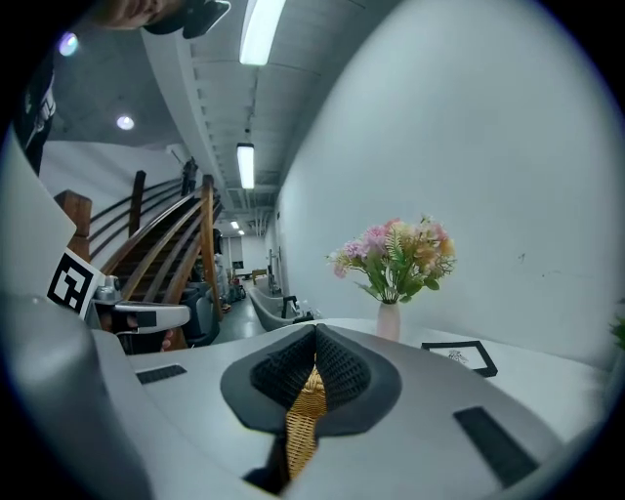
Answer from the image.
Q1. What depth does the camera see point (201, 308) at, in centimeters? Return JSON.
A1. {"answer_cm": 143.6}

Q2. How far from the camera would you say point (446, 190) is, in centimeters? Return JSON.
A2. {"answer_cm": 32.3}

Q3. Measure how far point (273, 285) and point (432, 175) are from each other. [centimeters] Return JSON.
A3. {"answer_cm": 405.1}

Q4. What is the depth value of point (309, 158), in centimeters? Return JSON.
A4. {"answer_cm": 129.4}

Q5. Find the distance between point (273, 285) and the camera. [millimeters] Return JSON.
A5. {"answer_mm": 3925}

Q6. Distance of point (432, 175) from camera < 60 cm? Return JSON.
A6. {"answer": true}

